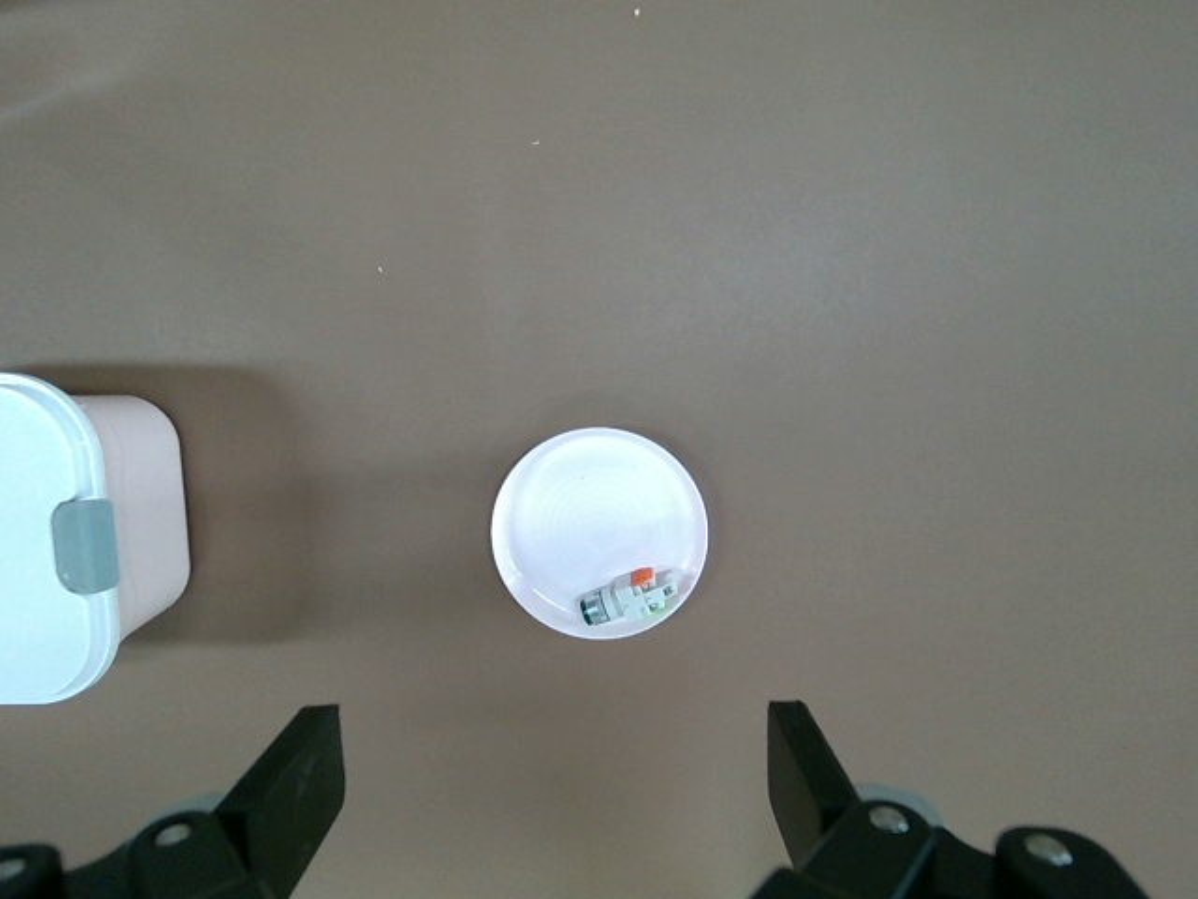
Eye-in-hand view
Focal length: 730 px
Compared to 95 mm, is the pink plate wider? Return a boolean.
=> true
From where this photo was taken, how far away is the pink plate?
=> 628 mm
